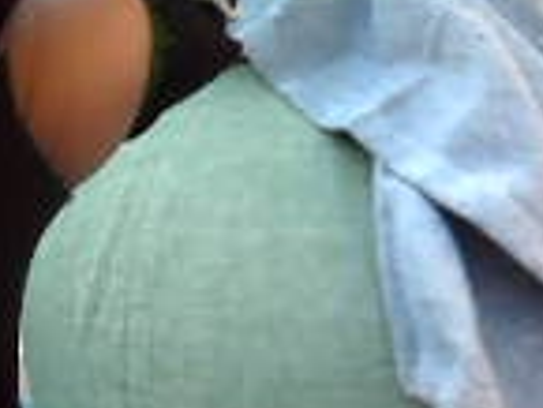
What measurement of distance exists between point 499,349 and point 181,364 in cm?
13.0

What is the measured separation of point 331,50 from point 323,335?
0.440ft

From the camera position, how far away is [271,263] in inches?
5.03

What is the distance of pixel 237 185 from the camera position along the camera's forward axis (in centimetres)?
14.8

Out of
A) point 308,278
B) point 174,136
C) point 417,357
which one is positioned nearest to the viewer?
point 417,357

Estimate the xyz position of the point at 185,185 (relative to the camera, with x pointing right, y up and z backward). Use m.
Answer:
(-0.045, 0.010, -0.159)

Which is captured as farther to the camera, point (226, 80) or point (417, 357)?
point (226, 80)

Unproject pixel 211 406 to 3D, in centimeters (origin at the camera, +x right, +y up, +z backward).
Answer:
(-3.4, -7.8, -11.4)

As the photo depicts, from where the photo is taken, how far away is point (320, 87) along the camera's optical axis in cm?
15.0

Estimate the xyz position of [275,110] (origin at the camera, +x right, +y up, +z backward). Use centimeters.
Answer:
(-0.1, 4.7, -16.0)

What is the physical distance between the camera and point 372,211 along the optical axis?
122mm

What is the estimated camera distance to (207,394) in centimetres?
11.6

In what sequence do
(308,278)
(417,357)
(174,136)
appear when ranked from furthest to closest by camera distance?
(174,136), (308,278), (417,357)

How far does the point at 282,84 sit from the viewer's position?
16.2cm

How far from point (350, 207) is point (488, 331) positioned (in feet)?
0.24

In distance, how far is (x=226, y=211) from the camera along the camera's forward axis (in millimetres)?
145

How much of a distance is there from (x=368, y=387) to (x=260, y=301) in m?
0.05

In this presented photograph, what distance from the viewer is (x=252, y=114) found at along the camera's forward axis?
164 mm

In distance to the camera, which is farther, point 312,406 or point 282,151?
point 282,151

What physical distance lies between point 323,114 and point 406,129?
4.3cm

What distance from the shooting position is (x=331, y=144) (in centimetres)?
14.1

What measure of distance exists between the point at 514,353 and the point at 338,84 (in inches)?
5.66

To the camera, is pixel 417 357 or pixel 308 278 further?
pixel 308 278
